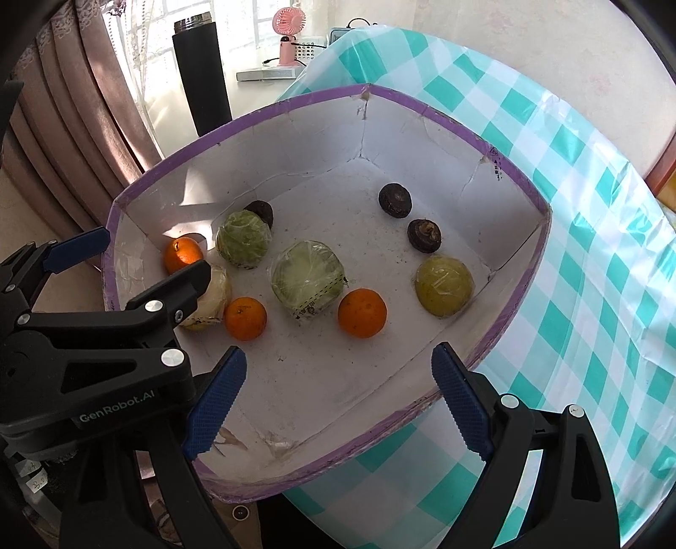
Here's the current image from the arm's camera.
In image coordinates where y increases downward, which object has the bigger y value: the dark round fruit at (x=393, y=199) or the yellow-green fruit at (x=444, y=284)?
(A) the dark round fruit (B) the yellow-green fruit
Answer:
B
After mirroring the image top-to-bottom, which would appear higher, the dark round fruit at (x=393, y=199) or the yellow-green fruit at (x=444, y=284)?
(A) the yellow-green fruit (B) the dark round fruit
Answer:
A
